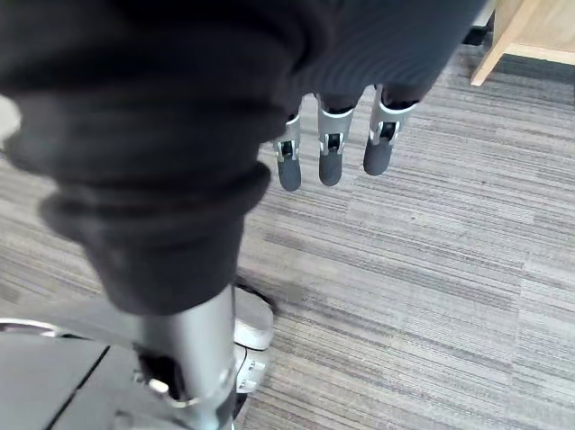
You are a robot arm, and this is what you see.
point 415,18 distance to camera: 6.9 centimetres
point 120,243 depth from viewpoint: 6.3 centimetres
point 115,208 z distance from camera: 5.9 centimetres
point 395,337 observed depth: 51.4 centimetres
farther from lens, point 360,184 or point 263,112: point 360,184
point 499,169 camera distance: 59.3 centimetres
